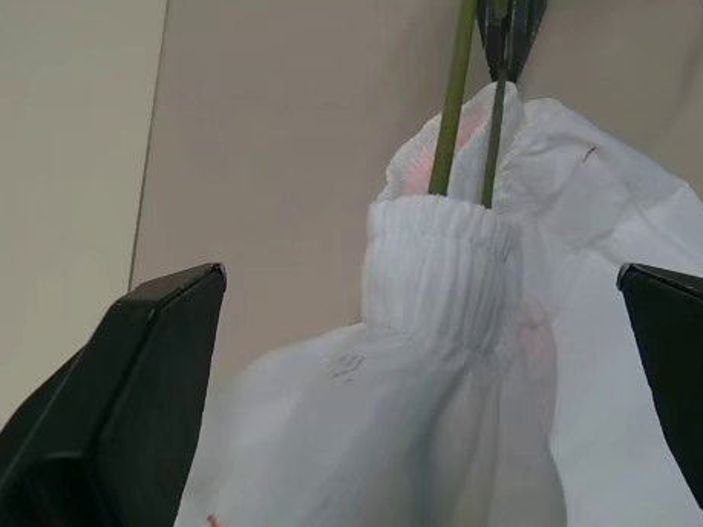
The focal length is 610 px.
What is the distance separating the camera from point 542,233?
30.4 centimetres

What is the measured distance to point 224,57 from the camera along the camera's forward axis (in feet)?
1.42

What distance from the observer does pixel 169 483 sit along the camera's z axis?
0.249 ft

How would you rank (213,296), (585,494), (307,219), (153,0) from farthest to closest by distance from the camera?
1. (153,0)
2. (307,219)
3. (585,494)
4. (213,296)

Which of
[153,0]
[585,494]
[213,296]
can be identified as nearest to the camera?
[213,296]

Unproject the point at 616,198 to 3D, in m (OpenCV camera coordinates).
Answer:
(0.135, -0.033, 0.303)

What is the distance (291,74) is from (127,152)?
4.91 inches

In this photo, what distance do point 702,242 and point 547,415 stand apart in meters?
0.11

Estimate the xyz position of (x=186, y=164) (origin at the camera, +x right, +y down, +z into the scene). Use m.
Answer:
(-0.107, -0.064, 0.391)

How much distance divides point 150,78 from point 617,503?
40.2cm

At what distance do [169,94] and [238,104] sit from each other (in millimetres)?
61

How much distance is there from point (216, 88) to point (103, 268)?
0.15 meters

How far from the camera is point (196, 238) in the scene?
358mm

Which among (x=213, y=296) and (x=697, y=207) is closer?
(x=213, y=296)

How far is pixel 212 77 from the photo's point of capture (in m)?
0.43

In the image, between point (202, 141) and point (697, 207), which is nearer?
point (697, 207)

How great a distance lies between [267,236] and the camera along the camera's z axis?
13.52 inches

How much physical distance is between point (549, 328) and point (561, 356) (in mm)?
14

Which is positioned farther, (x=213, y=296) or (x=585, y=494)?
(x=585, y=494)

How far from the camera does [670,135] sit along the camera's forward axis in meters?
0.32

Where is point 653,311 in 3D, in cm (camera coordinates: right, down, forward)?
(4.8, 0.8, 9.4)

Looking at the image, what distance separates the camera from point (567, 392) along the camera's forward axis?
0.884 ft

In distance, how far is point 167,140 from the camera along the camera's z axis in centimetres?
40.7
